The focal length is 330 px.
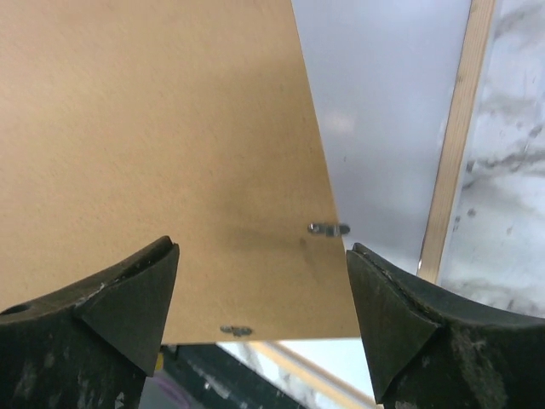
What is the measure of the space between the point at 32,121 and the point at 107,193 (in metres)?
0.05

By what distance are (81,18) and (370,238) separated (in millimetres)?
277

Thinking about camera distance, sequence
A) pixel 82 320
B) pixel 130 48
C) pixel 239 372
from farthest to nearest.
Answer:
pixel 239 372, pixel 130 48, pixel 82 320

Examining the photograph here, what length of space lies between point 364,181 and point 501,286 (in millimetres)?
142

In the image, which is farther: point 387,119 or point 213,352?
point 213,352

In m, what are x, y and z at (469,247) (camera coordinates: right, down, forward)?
(0.160, 0.033, 0.271)

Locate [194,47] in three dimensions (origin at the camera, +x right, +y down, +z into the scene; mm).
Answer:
(-36, -70, 146)

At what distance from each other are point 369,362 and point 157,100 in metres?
0.15

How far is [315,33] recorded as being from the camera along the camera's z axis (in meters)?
0.34

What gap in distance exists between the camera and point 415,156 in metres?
0.29

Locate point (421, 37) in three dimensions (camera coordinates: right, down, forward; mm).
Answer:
(121, -140, 273)

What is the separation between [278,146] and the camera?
15.9cm

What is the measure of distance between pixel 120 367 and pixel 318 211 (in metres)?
0.11

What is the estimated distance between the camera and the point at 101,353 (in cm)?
8.6

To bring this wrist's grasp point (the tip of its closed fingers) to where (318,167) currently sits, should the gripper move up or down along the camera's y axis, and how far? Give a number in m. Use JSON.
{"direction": "up", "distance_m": 0.038}

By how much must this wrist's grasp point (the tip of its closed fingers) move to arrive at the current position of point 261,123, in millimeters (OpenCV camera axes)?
(0, -58, 7)

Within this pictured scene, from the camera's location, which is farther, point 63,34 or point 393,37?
point 393,37

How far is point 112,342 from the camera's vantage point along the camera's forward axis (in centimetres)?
9.1

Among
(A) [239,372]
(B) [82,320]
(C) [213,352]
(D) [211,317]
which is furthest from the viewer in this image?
(C) [213,352]

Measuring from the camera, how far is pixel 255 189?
0.17m

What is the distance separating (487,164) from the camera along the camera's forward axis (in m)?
0.26

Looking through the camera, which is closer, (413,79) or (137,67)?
(137,67)

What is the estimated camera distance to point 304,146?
0.16 meters

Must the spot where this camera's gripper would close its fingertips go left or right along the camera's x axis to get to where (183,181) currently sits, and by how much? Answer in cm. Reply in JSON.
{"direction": "left", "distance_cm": 4.4}

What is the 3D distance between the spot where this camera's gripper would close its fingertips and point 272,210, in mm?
33

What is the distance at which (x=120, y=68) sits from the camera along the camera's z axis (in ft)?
0.52

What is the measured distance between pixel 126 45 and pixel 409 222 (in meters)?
0.25
